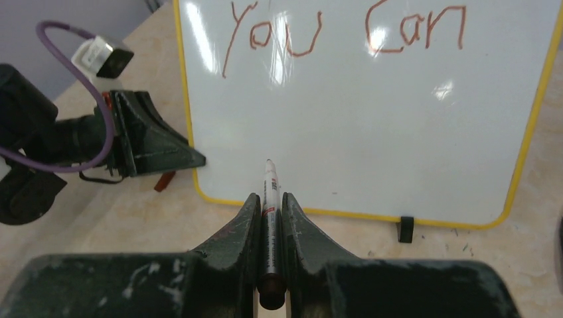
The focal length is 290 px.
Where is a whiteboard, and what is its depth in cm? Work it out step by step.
Position in the image: (372, 126)
Edges: (186, 114), (538, 114)
Span in the image = 538 - 186 = 352 px
Physical span ≈ 34.9 cm
Distance from the camera = focal length × physical span / span in the image = 290 × 34.9 / 352 = 28.8 cm
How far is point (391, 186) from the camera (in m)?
0.307
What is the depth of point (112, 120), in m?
0.310
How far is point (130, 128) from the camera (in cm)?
32.4
